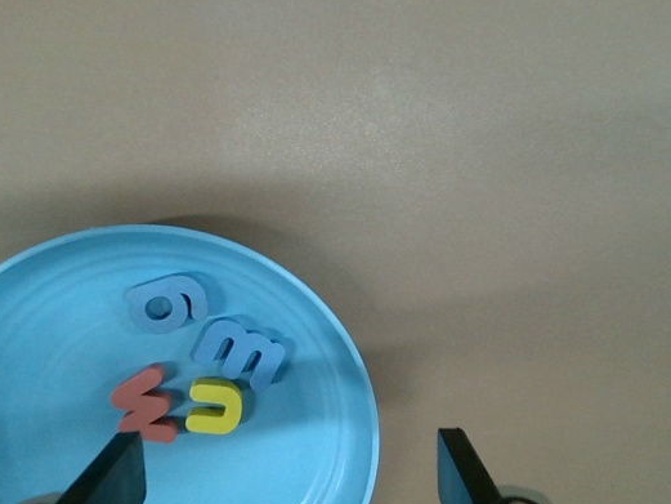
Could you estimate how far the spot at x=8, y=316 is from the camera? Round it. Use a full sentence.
By my estimate, the spot at x=8, y=316 is 20cm from the camera.
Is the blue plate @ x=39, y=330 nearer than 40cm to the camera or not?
yes
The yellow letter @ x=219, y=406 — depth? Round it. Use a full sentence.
From the lens, the yellow letter @ x=219, y=406 is about 23cm away.
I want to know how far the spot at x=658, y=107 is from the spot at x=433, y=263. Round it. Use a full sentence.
The direct distance between the spot at x=658, y=107 and the spot at x=433, y=263 works out to 13cm.
